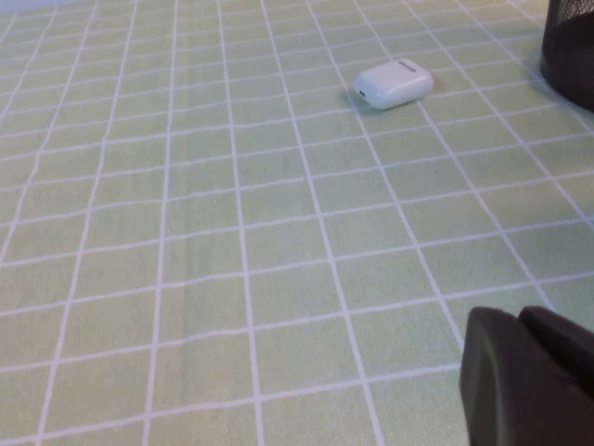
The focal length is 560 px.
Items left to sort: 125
**Question:** How far off is the surface at <555, 100> from whoever took this picture? [inches]
**Answer:** 16.4

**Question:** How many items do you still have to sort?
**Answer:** I still have 125 items to sort.

**Question:** How far away does the white earbud case near <393, 84> sit from the point where this was shot? [inches]
**Answer:** 16.5

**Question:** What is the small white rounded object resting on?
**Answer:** A tiled surface

**Question:** Check whether the distance from the camera to the surface at <298, 275> exceeds 8 inches.
**Answer:** yes

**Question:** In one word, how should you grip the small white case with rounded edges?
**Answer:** Gently

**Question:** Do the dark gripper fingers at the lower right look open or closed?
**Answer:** Closed, or nearly so

**Question:** How far from the camera would you say the surface at <232, 60> is? [inches]
**Answer:** 20.7

